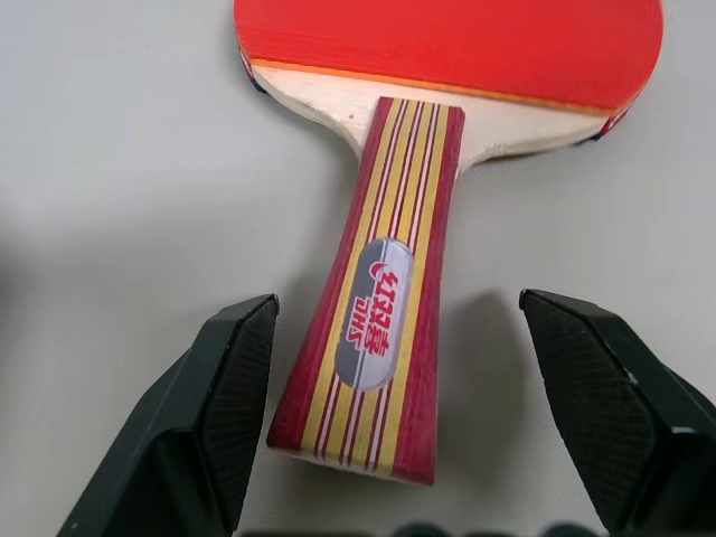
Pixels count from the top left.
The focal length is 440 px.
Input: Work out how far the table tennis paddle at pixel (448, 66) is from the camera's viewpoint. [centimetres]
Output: I'd estimate 14.4 centimetres.
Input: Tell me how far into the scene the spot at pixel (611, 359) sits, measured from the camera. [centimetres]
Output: Approximately 6.8 centimetres.
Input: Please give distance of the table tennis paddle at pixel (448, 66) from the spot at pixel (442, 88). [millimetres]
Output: The distance is about 10 millimetres.
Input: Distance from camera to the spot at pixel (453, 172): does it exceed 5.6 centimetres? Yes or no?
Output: Yes.
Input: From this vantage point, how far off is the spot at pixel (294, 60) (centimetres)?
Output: Its depth is about 14.6 centimetres.
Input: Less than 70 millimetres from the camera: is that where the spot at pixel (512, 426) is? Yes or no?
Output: No.
